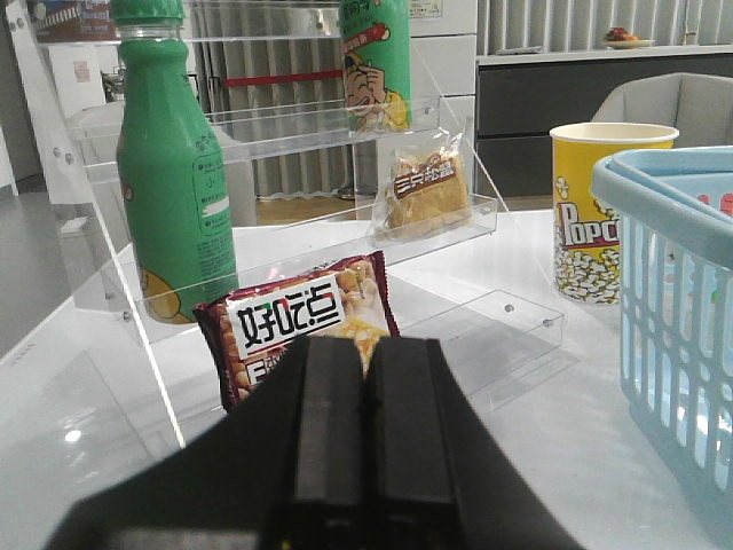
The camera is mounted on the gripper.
Question: Find a green bottle. Give the pixel, then the depth in centimeters.
Answer: x=173, y=195, 35.2 cm

Question: What's the z-distance of the maroon-edged cracker bag from the camera? Use centimeters. Number only.
Answer: 37.2

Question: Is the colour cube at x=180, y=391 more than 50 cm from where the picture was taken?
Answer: not in this picture

Question: How far is the bread from me, looking through this camera? Use centimeters. Number only.
Answer: 49.3

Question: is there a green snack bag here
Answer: no

